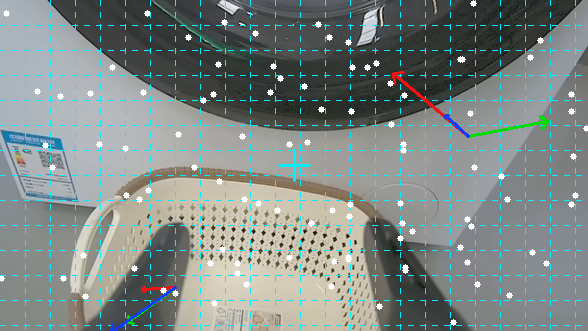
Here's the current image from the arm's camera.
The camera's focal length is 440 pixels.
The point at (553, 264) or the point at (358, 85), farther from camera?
Of the pair the point at (553, 264) and the point at (358, 85), the one farther out is the point at (553, 264).
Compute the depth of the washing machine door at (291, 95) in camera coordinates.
From where the picture was taken, the washing machine door at (291, 95) is about 0.382 m away.
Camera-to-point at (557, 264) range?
From the viewpoint of this photo, the point at (557, 264) is 0.637 m away.
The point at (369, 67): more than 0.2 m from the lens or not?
Yes
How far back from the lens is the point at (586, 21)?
The distance between the lens and the point at (586, 21) is 0.374 m.
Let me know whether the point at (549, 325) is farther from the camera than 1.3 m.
No
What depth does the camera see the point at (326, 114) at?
The distance between the lens and the point at (326, 114) is 0.391 m.
